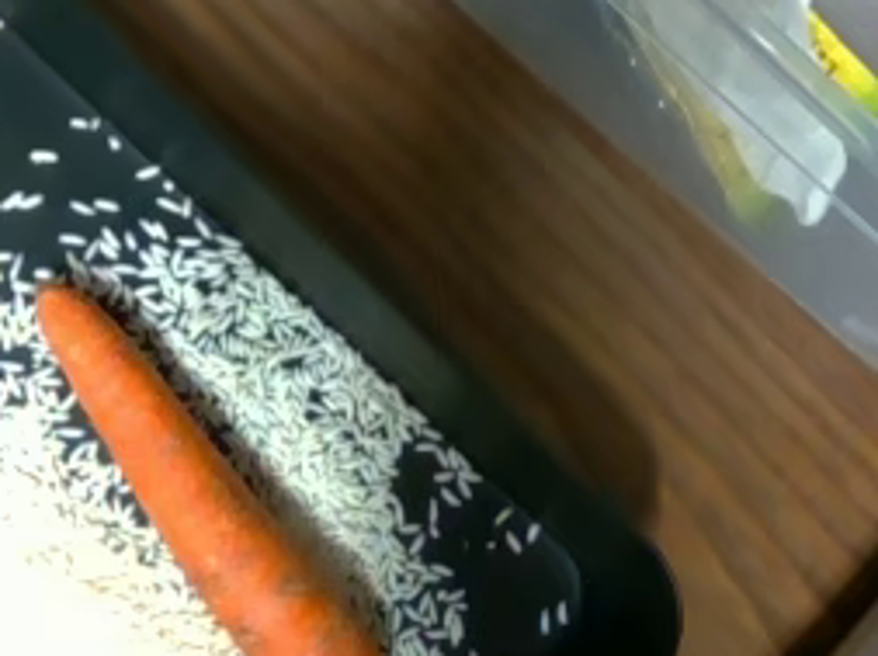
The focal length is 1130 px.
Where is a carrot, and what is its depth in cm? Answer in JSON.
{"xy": [265, 588], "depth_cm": 27.7}
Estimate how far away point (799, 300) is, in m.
0.336
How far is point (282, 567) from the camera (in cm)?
27.9
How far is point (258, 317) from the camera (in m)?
0.305
